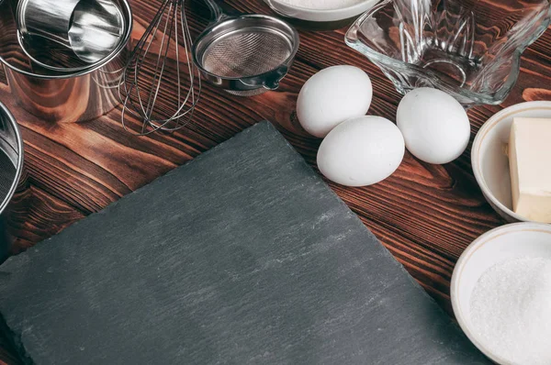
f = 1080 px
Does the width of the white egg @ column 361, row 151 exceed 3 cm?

Yep

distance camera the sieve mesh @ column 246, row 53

Around 75.4 cm

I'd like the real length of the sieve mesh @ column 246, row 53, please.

Around 6.3 cm

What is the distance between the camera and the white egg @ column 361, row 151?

Around 67.3 cm

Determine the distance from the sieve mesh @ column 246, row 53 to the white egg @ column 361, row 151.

Around 13.1 cm

